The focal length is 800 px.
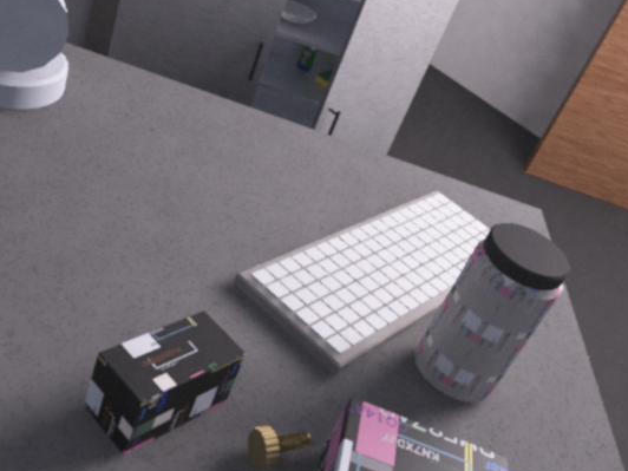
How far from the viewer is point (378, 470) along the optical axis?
20.75 inches

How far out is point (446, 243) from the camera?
886 millimetres

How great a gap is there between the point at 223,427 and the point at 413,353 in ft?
0.722

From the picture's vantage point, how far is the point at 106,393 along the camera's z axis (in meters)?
0.538

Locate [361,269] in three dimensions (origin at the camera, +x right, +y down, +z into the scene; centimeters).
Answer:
(4.7, 3.4, 79.0)

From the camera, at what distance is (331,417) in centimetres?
64.0

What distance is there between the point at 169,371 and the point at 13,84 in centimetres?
41.9

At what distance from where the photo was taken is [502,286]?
63.6 centimetres

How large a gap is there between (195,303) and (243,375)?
0.086 metres

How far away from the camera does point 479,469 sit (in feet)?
1.839

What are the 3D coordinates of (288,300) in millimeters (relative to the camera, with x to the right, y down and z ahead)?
(-23, 58, 711)

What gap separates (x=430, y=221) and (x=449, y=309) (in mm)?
243

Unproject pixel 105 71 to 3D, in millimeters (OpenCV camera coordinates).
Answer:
(-254, -200, 965)

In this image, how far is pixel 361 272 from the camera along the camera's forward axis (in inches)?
30.93

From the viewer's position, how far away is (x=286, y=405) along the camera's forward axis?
24.94 inches

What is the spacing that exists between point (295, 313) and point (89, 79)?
1.398 feet

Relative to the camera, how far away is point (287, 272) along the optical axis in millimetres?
744

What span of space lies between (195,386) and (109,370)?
0.203ft
